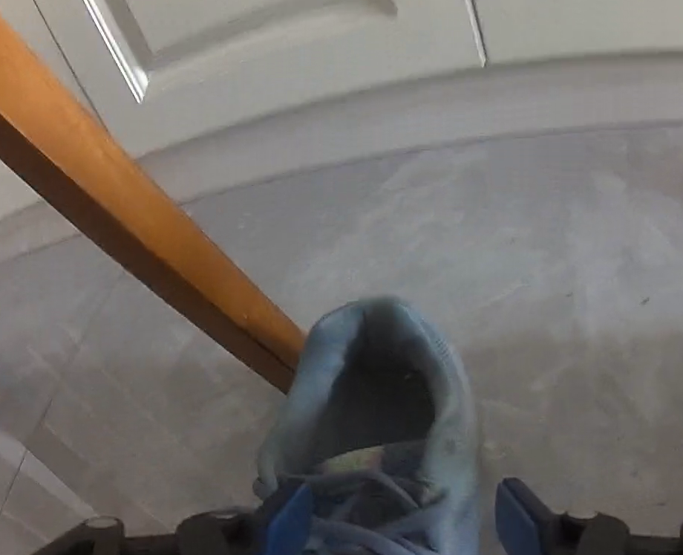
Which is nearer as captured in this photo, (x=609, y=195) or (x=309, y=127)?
(x=609, y=195)

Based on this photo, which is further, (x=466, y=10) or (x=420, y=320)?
(x=466, y=10)

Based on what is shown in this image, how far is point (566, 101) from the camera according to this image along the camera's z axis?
44.7 centimetres

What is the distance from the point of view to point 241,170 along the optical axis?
0.59 metres

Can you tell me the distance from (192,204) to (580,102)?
405 mm

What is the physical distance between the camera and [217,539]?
0.282 feet

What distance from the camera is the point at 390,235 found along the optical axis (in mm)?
425

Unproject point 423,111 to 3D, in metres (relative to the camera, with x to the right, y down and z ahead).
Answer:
(0.072, -0.155, 0.496)

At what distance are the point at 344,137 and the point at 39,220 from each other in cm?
48.2

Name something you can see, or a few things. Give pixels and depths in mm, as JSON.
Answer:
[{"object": "wooden chair leg", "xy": [70, 150], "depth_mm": 208}]

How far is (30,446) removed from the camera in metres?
0.43

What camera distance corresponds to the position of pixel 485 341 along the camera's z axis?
32.1cm

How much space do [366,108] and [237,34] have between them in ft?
0.46

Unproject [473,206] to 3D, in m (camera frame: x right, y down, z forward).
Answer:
(0.100, -0.056, 0.418)

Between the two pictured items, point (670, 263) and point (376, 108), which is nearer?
point (670, 263)

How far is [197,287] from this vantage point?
0.26 metres

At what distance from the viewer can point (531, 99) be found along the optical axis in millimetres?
456

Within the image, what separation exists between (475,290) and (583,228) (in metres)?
0.09
